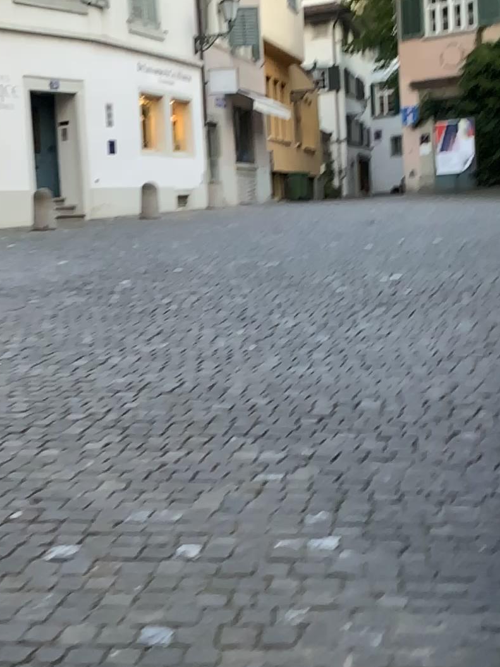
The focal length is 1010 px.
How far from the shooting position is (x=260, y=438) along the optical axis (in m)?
4.61

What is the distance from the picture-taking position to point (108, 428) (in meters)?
4.88

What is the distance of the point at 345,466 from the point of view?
4156 millimetres

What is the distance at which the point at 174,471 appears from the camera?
13.8ft

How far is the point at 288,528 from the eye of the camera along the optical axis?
353 centimetres

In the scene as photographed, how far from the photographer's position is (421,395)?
5068mm
